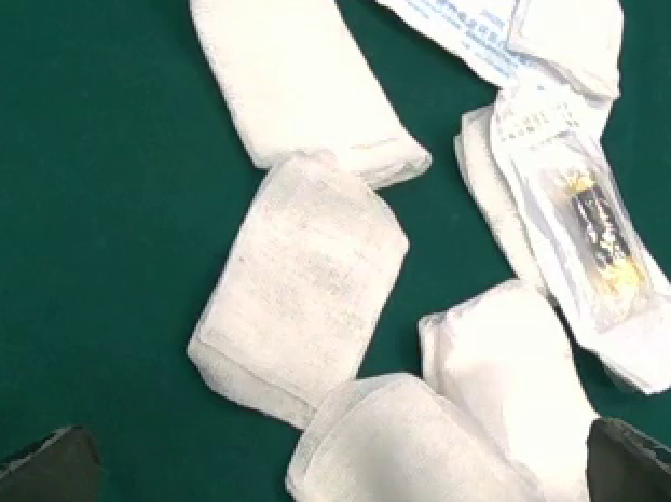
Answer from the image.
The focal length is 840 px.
Measured in 3D, the distance from the surface at (x=415, y=18) to the surface at (x=98, y=98) is 11.4 cm.
The camera sees the surface at (x=415, y=18) at a depth of 28.8 cm.
Seen from the camera, the surface at (x=201, y=50) lies at a depth of 24.8 cm.
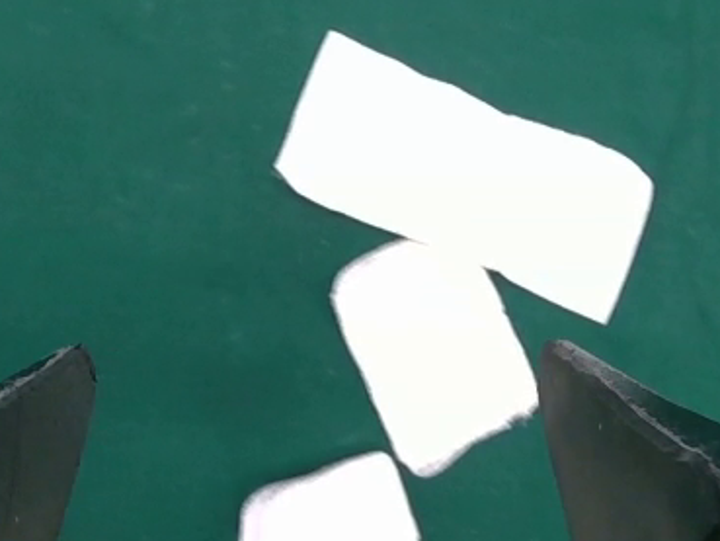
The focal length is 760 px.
Measured in 3D, the distance from the surface at (x=297, y=270) to the surface at (x=272, y=260) is 0.8 cm.
The camera sees the surface at (x=155, y=102) at a depth of 23.6 cm.
Seen from the camera, the surface at (x=151, y=155) lies at a depth of 23.6 cm.
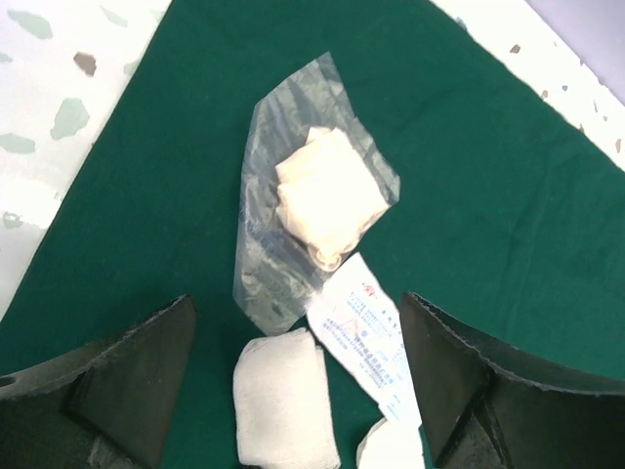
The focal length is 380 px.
Measured in 3D, the distance from the surface at (x=224, y=121) to the surface at (x=229, y=388) is 14.0 cm.
The camera sees the surface at (x=117, y=66) at a depth of 18.5 cm.
Seen from the camera, the surface at (x=394, y=342) lies at a depth of 23.7 cm.
